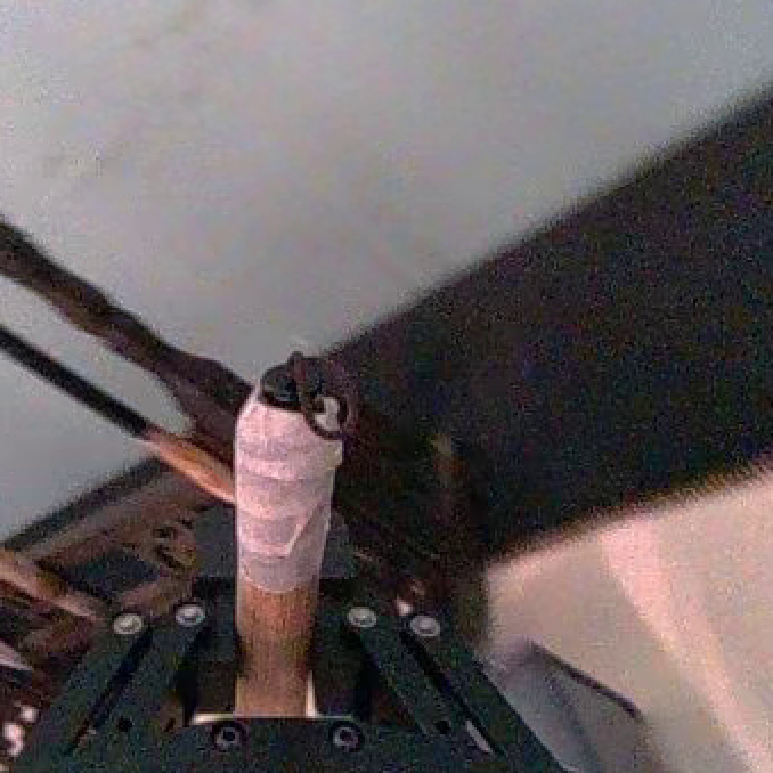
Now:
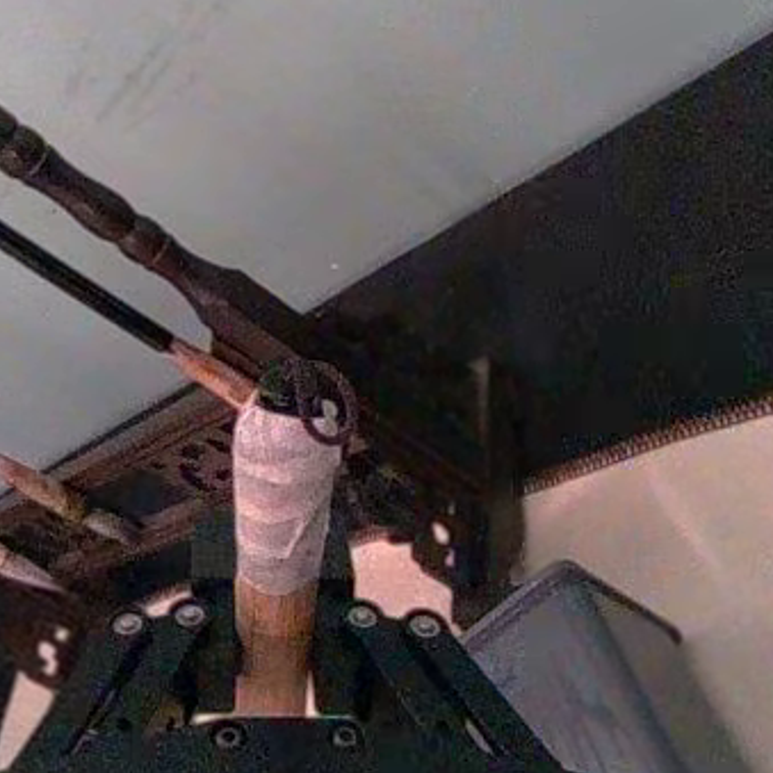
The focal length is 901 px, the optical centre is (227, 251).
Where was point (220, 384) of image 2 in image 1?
[195, 470]
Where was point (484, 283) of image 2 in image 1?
[446, 361]
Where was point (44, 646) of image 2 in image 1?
[10, 727]
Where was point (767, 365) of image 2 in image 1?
[712, 447]
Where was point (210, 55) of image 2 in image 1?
[181, 141]
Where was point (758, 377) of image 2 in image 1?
[704, 458]
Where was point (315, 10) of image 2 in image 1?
[283, 100]
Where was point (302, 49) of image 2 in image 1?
[269, 135]
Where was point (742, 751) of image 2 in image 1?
out of view
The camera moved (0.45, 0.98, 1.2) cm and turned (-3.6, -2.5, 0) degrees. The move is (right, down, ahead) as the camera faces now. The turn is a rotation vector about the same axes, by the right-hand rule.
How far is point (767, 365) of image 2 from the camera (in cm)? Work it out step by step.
Match in image 1: (712, 447)
Lens distortion: small
Corrected for the turn = (712, 447) rotated by (3.6, 2.5, 0) degrees = (758, 393)
Shift in y = 393 − 365 = 28 px
Pixels from centre = 393 − 251 = 142 px
Depth = (focal length × move down − pixels from centre × move ahead) ÷ shift = (901 × 0.98 − 142 × 1.2) ÷ 28 = (882.98 − 170.4) ÷ 28 = 712.58 ÷ 28 = 25.4 cm
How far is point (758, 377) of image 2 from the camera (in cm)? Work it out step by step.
Match in image 1: (704, 458)
Lens distortion: small
Corrected for the turn = (704, 458) rotated by (3.6, 2.5, 0) degrees = (749, 403)
Shift in y = 403 − 377 = 26 px
Pixels from centre = 403 − 251 = 152 px
Depth = (focal length × move down − pixels from centre × move ahead) ÷ shift = (901 × 0.98 − 152 × 1.2) ÷ 26 = (882.98 − 182.4) ÷ 26 = 700.58 ÷ 26 = 26.9 cm
